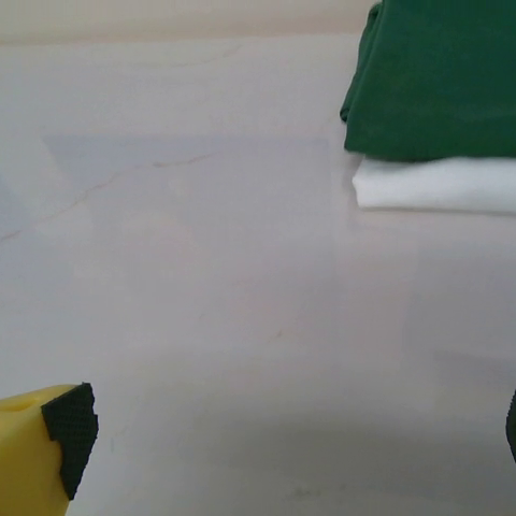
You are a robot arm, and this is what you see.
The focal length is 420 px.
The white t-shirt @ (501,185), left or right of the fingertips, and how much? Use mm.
101mm to the right to line up with the white t-shirt @ (501,185).
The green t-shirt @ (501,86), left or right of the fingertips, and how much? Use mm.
117mm to the right to line up with the green t-shirt @ (501,86).
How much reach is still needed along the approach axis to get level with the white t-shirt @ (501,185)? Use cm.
That'd be 13.7cm.
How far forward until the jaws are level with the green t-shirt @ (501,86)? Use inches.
That'd be 7.7in.
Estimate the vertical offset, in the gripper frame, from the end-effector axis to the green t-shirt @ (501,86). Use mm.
The up/down offset of the green t-shirt @ (501,86) from the tool axis, in the gripper's frame, is 52mm up.
